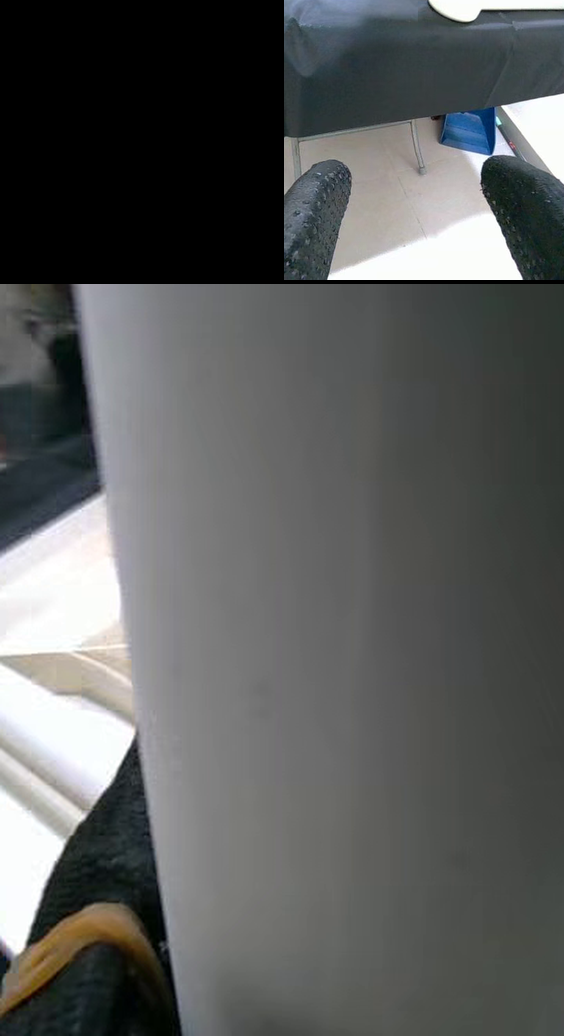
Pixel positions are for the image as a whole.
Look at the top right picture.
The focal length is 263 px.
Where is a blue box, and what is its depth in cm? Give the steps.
Pixel: (469, 129)
Endpoints: (440, 131), (495, 131)
Size in pixels = 495 - 440 = 55 px
True size: about 23.3 cm
Distance = focal length * true size / size in pixels = 263 * 23.3 / 55 = 111.4 cm
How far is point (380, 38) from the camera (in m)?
0.245
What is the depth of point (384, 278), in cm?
78.5
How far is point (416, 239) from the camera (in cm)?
87.3
